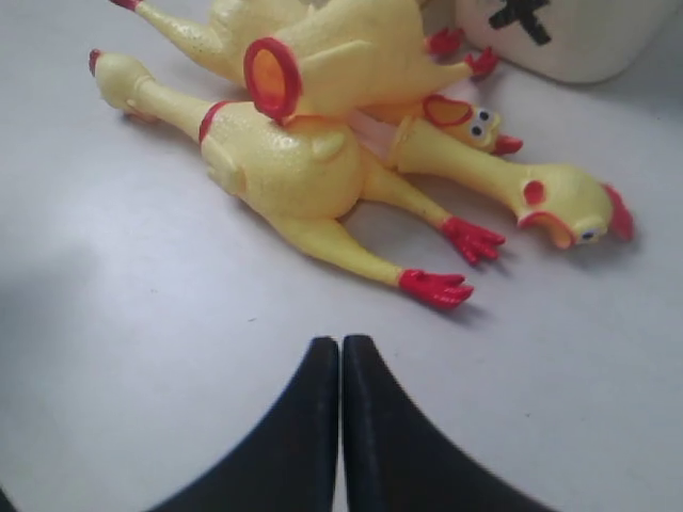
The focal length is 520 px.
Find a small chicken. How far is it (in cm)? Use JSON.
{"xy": [302, 175], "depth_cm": 32.8}
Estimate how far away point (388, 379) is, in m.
0.095
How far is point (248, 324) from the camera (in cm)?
35.2
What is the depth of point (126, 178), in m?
0.439
